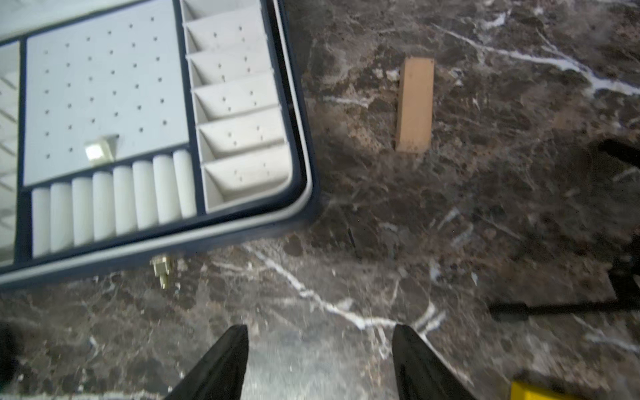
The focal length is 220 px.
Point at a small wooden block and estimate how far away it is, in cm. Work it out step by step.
Location: (412, 135)
Edge pixels: (412, 152), (419, 58)
Size in the image = √((419 − 412)² + (152 − 58)²) = 94 px
Real size ≈ 7.6 cm
Depth = focal length × real size / size in the image = 220 × 7.6 / 94 = 17.8 cm
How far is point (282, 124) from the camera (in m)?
0.126
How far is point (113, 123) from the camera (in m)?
0.134
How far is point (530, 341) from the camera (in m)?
0.166
